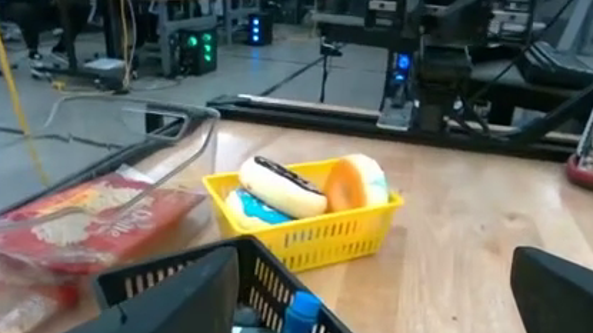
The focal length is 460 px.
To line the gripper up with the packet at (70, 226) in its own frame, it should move 21.2 cm to the left and 9.8 cm down.
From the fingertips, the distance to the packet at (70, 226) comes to 32.5 cm.
